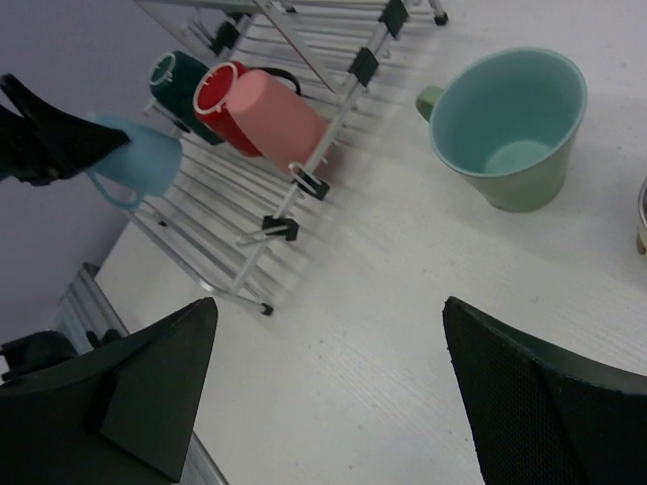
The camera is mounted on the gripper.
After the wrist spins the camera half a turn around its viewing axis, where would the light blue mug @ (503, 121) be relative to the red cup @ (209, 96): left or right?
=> left
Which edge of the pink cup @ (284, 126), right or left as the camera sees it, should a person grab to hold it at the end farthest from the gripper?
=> left
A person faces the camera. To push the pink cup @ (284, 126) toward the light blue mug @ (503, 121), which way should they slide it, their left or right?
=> left
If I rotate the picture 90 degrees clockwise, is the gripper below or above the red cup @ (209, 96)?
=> below
